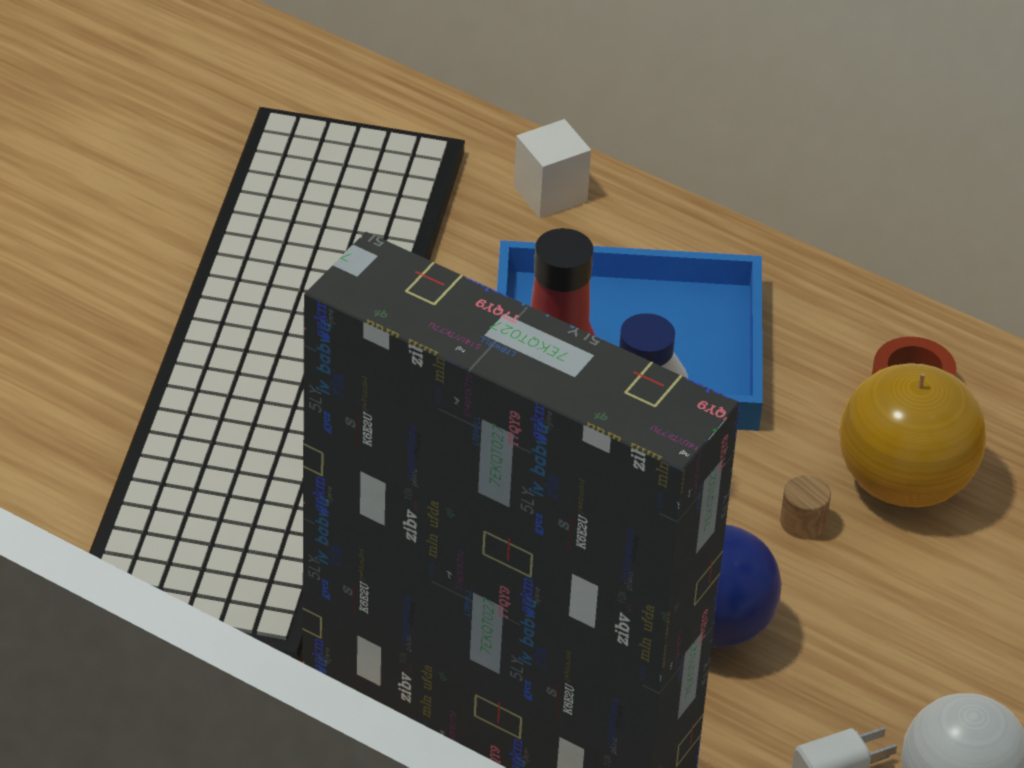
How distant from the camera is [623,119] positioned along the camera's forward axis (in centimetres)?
269.1

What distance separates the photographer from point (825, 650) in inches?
81.73

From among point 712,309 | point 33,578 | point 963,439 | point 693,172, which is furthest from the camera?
point 693,172

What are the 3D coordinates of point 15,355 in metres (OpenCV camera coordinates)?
(-0.288, -0.017, 2.212)

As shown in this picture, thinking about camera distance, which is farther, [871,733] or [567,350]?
[871,733]

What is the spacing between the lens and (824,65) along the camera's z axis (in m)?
2.55

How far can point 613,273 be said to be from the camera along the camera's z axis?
227.3 cm

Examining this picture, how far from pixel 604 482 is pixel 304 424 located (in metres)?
0.18

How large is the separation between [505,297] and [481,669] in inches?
8.41

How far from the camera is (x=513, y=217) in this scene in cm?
231.5

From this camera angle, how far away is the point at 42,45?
7.911 ft

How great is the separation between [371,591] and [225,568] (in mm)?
151

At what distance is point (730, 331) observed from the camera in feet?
7.37

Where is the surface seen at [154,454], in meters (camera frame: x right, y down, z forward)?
(-0.200, 0.040, 2.137)

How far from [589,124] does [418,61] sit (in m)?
0.15

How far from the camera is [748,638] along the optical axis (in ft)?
6.73

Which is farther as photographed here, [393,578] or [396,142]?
[396,142]
